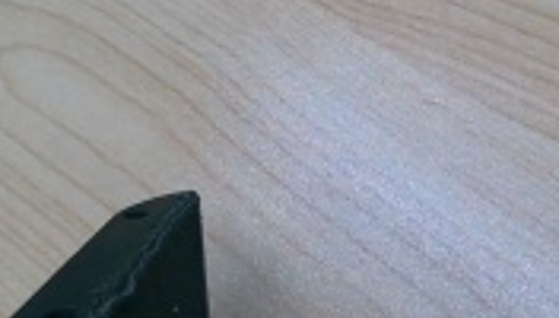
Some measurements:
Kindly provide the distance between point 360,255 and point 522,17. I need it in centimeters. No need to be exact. 6 centimeters
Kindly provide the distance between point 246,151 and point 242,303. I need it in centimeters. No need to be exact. 3 centimeters
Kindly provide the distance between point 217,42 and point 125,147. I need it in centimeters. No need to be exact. 3 centimeters
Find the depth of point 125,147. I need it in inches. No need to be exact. 5 inches
